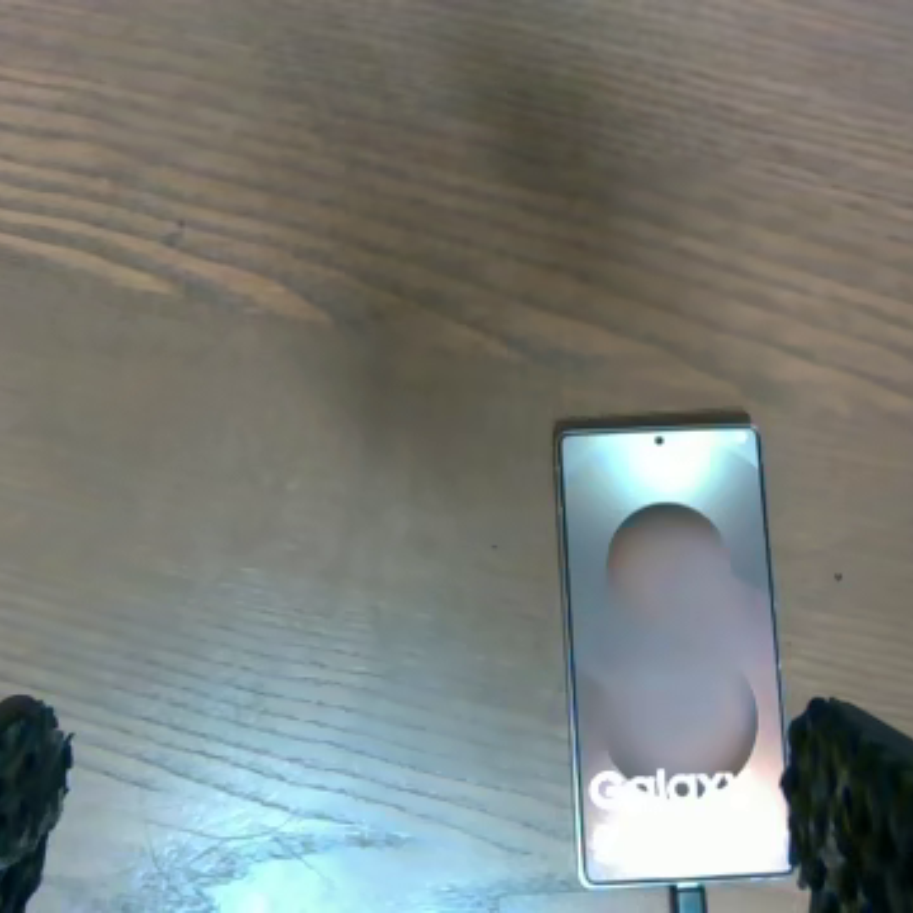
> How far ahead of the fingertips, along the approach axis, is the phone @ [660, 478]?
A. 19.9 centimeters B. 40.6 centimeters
A.
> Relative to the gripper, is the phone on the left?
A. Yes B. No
B.
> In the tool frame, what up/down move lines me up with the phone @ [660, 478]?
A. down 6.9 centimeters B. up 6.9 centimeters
A.
